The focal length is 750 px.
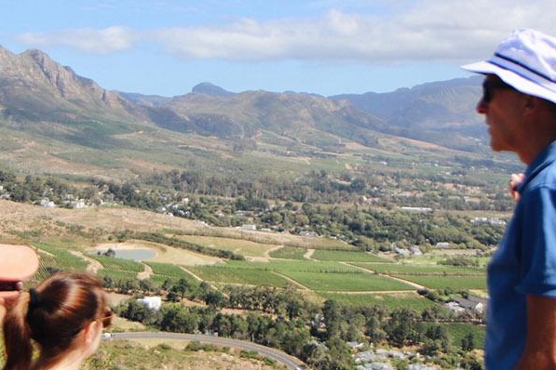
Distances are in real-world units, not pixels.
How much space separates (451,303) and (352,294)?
8.97 metres

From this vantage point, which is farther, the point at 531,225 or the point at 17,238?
the point at 17,238

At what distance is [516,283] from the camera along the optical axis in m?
2.08

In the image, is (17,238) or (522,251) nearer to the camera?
(522,251)

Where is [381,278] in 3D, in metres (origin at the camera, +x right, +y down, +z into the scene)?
(10.79, 9.85, 79.68)

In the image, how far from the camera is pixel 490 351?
2160 mm

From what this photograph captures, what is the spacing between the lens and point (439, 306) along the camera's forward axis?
67.3 meters

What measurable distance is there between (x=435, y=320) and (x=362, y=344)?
33.5 ft

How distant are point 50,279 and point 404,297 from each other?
71138 millimetres

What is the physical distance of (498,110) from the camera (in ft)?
7.48

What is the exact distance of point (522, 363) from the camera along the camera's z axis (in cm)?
198

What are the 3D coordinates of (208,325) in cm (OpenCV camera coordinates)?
(-497, 998, 5299)

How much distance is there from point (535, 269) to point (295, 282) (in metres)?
71.9

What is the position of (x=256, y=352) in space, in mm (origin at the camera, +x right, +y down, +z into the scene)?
(-1357, 10370, 46381)

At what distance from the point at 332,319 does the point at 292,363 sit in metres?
13.2

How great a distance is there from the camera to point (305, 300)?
63.3 m

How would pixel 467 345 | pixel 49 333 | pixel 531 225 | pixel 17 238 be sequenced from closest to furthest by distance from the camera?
1. pixel 531 225
2. pixel 49 333
3. pixel 467 345
4. pixel 17 238

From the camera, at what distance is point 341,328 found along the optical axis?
56.6m

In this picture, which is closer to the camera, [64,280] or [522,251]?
[522,251]

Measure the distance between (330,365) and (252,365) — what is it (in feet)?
21.5

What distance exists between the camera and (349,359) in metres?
49.6

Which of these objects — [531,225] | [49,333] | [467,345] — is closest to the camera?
[531,225]

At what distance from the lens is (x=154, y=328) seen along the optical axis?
167 ft
